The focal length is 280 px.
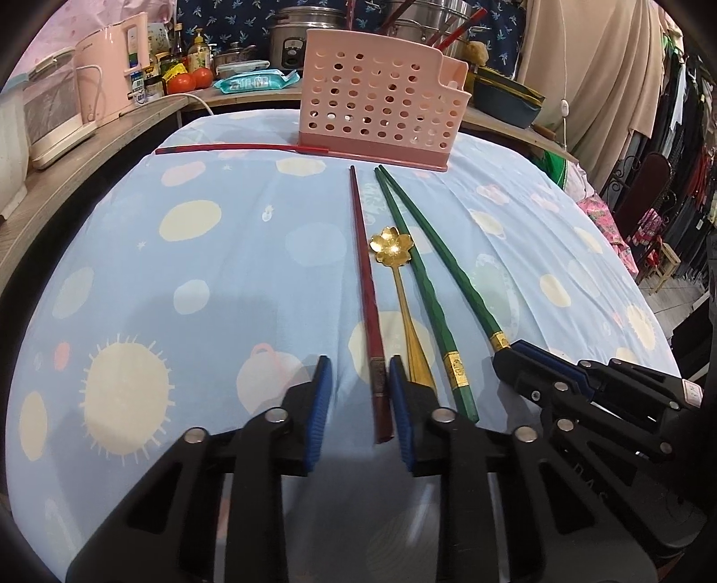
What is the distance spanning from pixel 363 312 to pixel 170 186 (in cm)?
21.9

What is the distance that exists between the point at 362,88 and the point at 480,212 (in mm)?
173

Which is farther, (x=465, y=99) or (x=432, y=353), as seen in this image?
(x=465, y=99)

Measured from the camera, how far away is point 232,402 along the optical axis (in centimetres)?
10.7

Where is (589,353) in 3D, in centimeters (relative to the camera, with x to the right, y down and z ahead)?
(17.4, 4.7, 15.1)

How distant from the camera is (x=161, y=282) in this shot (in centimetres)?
13.9

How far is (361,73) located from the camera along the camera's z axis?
0.691 feet

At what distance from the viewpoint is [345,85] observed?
0.221 m

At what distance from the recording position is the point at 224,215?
18.6cm

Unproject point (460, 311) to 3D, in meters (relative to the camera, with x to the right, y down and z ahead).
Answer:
(0.061, 0.012, 0.160)

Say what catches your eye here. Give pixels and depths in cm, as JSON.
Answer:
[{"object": "red chopstick", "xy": [368, 295], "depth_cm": 15.7}]

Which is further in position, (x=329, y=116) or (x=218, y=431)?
(x=329, y=116)

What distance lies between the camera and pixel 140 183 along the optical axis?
0.205m

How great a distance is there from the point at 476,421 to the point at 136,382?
0.171 metres

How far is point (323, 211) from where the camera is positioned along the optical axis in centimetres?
20.3

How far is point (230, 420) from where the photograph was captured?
0.334 ft

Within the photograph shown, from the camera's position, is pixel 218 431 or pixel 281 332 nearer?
pixel 218 431

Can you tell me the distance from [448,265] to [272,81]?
1.969 feet
